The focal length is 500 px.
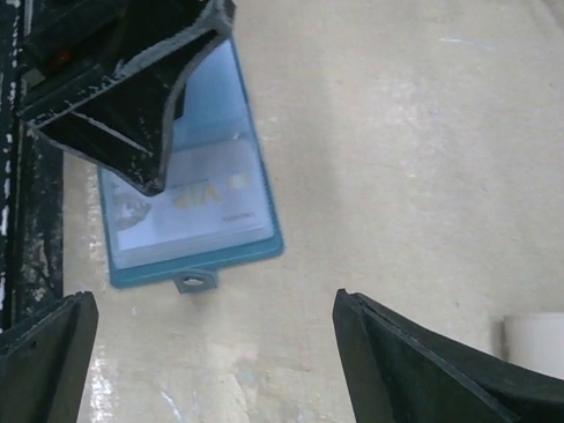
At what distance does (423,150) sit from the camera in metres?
0.319

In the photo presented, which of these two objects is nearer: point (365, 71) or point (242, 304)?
point (242, 304)

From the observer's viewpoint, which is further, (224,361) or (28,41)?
(224,361)

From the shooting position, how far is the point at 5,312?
11.15 inches

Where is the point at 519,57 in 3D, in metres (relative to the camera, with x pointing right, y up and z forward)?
(0.152, 0.100, 0.340)

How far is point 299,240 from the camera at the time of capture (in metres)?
0.301

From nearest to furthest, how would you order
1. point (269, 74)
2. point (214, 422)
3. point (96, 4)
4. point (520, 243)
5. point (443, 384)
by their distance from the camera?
point (443, 384) < point (96, 4) < point (214, 422) < point (520, 243) < point (269, 74)

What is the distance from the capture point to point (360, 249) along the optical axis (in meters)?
0.301

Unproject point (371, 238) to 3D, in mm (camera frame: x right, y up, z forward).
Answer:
(51, -16, 303)

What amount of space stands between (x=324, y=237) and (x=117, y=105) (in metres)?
0.146

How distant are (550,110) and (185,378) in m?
0.274

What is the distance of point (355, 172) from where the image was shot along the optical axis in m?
0.314

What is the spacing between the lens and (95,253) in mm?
296

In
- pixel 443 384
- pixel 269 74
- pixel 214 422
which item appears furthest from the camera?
pixel 269 74

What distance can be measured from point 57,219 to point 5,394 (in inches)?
9.54

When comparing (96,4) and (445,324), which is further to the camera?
(445,324)

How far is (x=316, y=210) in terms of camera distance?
307mm

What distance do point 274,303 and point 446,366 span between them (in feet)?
0.679

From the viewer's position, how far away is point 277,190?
0.310m

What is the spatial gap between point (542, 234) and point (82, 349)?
0.269 m

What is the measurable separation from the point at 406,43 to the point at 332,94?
0.206ft

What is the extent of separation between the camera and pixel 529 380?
81 millimetres

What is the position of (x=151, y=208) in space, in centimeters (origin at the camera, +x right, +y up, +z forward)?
(-7.8, 0.2, 29.3)
